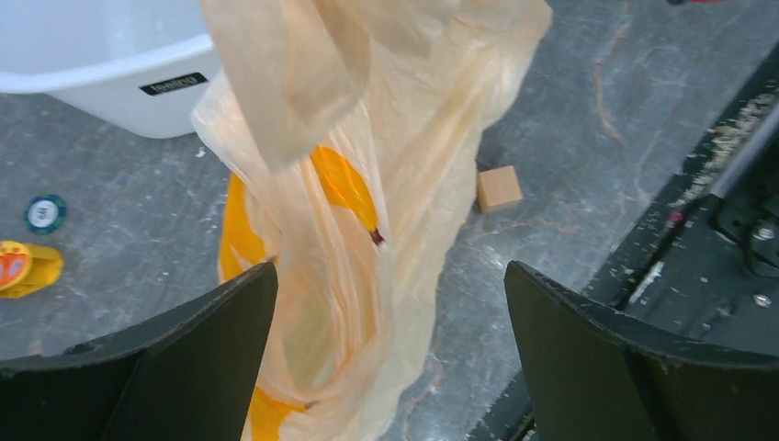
if the hand moves 22 cm straight ahead, does it still fall short of the white tub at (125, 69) Answer: no
In order to align with the white tub, should the arm translate left or right? Answer: Left, that's it.
